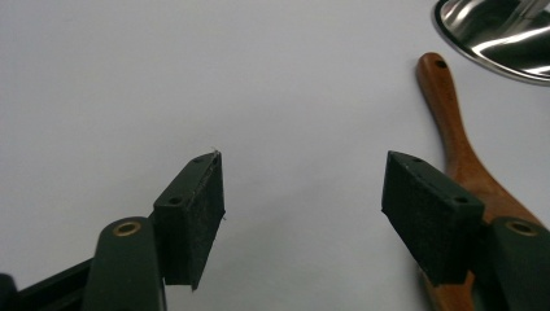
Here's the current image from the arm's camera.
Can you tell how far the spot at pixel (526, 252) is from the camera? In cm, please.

5.6 cm

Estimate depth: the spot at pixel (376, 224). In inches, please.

6.0 in

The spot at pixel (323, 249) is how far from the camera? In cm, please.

14.3 cm

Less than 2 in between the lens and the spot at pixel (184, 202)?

No

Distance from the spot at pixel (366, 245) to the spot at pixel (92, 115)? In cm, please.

18.3 cm

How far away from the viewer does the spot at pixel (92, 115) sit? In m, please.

0.179 m

